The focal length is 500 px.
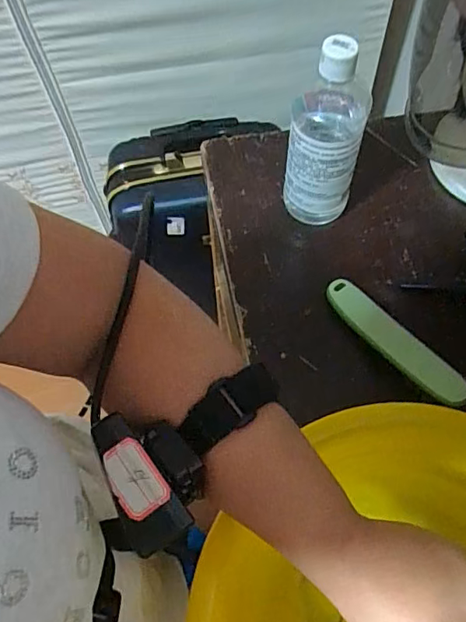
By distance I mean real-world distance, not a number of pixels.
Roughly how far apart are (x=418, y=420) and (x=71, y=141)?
0.90 metres

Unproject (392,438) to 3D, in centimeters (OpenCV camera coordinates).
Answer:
(11.5, 9.1, 34.8)

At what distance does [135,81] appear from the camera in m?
0.94

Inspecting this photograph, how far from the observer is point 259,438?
0.25m

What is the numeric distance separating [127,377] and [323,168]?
0.994ft

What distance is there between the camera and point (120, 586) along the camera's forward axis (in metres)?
0.29

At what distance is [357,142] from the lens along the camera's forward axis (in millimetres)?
473

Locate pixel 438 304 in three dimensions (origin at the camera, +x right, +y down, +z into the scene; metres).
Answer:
(0.209, -0.006, 0.504)

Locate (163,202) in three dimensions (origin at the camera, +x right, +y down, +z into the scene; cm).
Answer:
(-12.1, -19.1, 93.4)

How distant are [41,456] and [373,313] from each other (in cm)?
34.8

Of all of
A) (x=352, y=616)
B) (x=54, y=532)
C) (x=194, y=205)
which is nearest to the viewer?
(x=54, y=532)

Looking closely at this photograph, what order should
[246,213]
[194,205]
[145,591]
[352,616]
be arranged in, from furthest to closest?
1. [194,205]
2. [246,213]
3. [145,591]
4. [352,616]

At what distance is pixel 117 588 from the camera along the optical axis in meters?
0.28

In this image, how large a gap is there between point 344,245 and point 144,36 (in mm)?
570

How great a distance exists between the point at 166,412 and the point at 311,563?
0.347 feet

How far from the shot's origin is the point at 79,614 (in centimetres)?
20.9

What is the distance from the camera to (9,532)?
7.02 inches

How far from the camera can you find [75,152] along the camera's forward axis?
3.423ft

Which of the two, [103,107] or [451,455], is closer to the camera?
[451,455]

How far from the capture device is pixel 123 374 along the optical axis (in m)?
0.27

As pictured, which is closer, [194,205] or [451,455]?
[451,455]

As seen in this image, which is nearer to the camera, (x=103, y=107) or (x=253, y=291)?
(x=253, y=291)

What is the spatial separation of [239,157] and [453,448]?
1.312 ft
